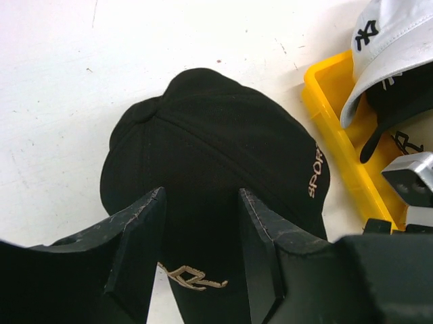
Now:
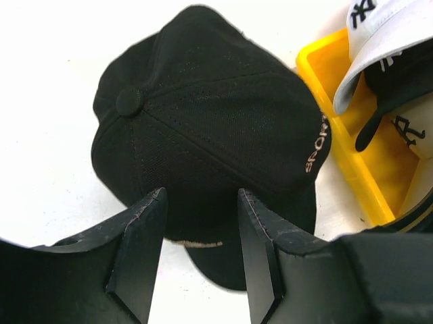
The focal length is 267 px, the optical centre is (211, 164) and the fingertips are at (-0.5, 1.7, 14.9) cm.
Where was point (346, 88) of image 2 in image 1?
[352, 104]
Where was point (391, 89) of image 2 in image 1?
[392, 106]
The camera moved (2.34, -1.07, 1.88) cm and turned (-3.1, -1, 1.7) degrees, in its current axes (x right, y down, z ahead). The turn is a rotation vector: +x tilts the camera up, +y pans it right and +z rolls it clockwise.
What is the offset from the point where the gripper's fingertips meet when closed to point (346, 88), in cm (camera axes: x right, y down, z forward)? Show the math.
In image 1: (352, 104)
Lens distortion: small
Corrected for the turn = (352, 104) rotated by (3.1, 1, -1.7) degrees = (358, 84)
Disparity in x = 358 - 346 = 12 px
Pixels from centre = 358 - 211 = 147 px
Depth = (focal length * move right - pixels from centre * move ahead) / disparity = (267 * 2.34 - 147 * 1.88) / 12 = (624.78 - 276.36) / 12 = 348.42 / 12 = 29.0 cm
Right of the camera: about 14.8 cm
Down from the camera: about -8.5 cm
Offset = (right, down, depth) - fingertips = (14.8, -8.5, 29.0) - (-0.5, 1.7, 14.9) = (15.3, -10.2, 14.1) cm
Between the fingers? no
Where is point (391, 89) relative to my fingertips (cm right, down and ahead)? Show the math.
In image 1: (392, 106)
Lens distortion: small
Corrected for the turn = (392, 106) rotated by (3.1, 1, -1.7) degrees = (399, 84)
Disparity in x = 399 - 391 = 8 px, too small to triangulate
Depth: about 29.2 cm
Right of the camera: about 20.0 cm
Down from the camera: about -8.4 cm
Offset = (right, down, depth) - fingertips = (20.0, -8.4, 29.2) - (-0.5, 1.7, 14.9) = (20.5, -10.1, 14.3) cm
Between the fingers? no
